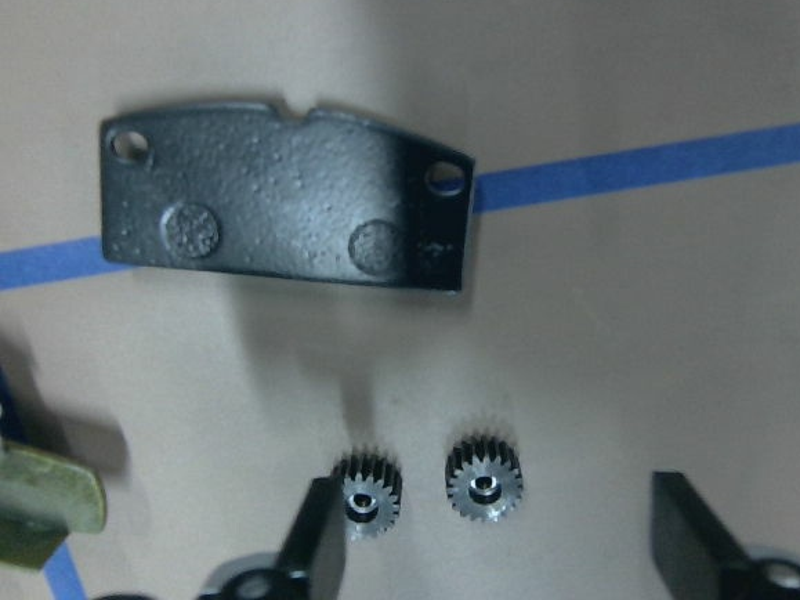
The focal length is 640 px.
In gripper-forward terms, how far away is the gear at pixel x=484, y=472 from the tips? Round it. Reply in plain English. 2 cm from the fingertips.
